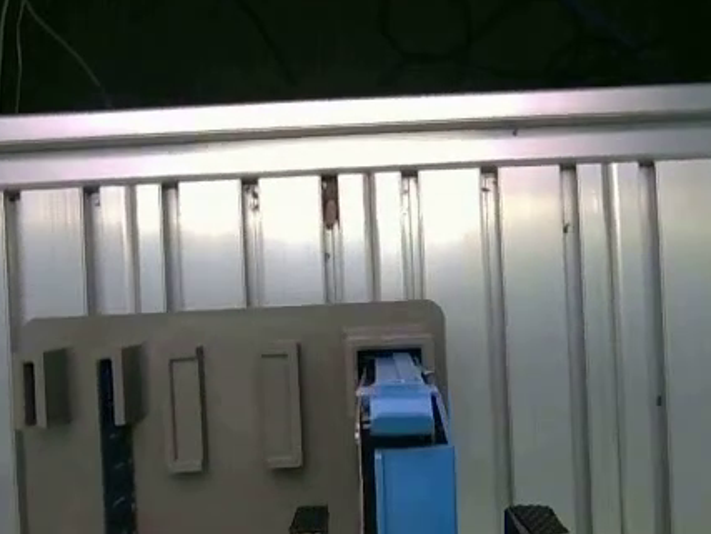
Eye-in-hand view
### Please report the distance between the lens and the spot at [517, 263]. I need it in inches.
12.9 in

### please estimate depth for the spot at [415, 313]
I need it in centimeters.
32.0 cm

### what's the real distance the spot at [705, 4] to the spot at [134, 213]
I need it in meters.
1.177 m

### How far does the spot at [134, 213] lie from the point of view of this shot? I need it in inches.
13.2 in

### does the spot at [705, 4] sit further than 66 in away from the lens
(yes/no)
No

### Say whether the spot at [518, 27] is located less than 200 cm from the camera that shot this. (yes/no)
Yes

